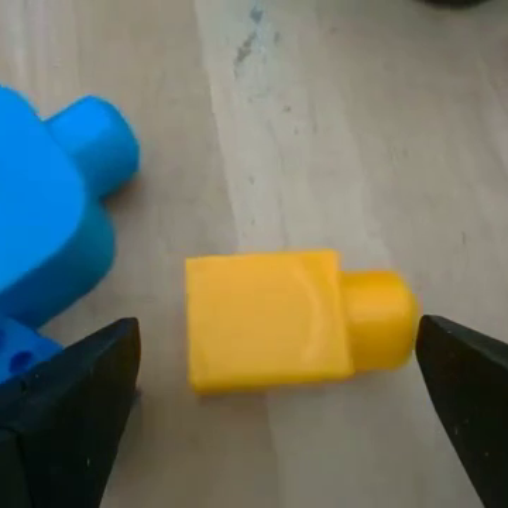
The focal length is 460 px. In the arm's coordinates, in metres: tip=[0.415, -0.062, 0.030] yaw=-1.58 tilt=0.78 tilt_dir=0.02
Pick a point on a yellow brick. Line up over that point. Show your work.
Yellow brick: pixel (291, 318)
Spot straight below the gripper: (277, 334)
Offset right in the picture ~ 0.003 m
Offset up in the picture ~ 0.003 m
Picture right, in the arm's axes = (cos(yaw), sin(yaw)) = (cos(-1.58), sin(-1.58)) = (-0.009, -1.000)
Picture up, in the arm's axes = (-sin(yaw), cos(yaw)) = (1.000, -0.009)
Move = offset right * picture right + offset up * picture up = 0.003 * (-0.009, -1.000) + 0.003 * (1.000, -0.009) = (0.003, -0.003) m
Goal = tip + move = (0.415, -0.062) + (0.003, -0.003) = (0.418, -0.065) m
Length of the move = sqrt(0.003**2 + (-0.003)**2) = 0.004 m
Lined up already (within 0.02 m)? 0.004 < 0.02, so yes
